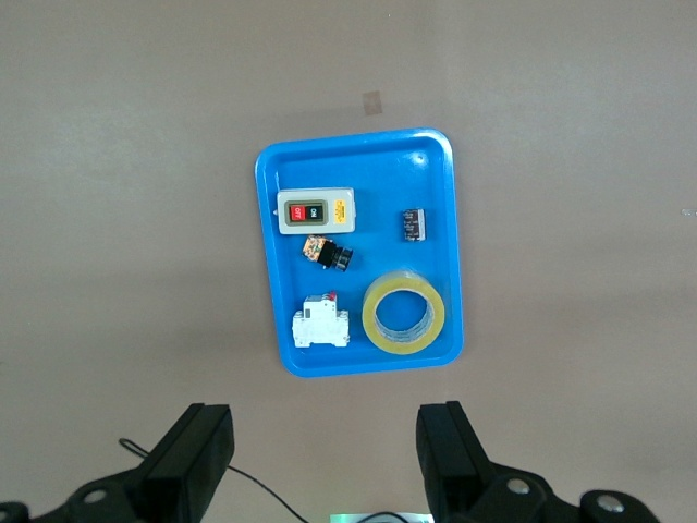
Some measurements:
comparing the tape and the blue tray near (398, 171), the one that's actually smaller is the tape.
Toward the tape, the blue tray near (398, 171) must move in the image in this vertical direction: down.
